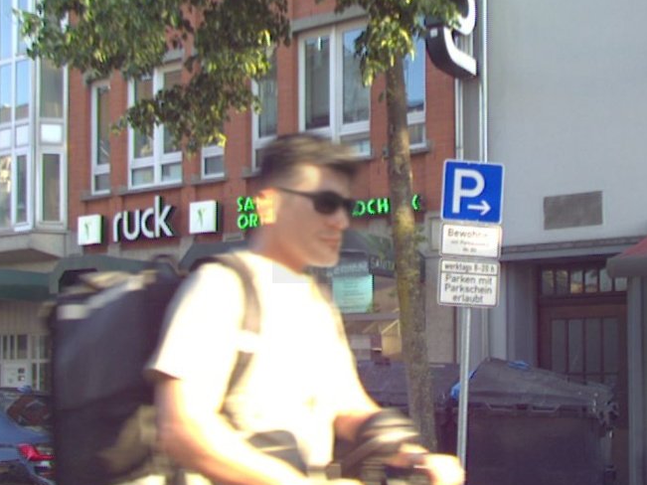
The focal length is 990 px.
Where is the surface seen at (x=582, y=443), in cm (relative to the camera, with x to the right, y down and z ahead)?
(205, 155, 768)

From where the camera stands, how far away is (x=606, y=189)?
10.5 meters

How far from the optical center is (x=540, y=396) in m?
7.92

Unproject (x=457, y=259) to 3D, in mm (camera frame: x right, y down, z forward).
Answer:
(913, 127, 6736)

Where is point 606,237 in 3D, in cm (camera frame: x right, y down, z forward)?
(297, -4, 1043)

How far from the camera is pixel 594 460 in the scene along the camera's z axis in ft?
24.8

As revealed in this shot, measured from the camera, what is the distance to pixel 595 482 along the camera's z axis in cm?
759

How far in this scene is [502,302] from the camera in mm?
6714

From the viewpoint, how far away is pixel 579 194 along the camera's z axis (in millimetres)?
10674

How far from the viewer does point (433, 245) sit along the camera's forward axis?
684 centimetres

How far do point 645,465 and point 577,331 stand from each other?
1.62 m

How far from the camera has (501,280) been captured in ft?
22.1

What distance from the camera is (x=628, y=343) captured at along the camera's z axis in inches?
411
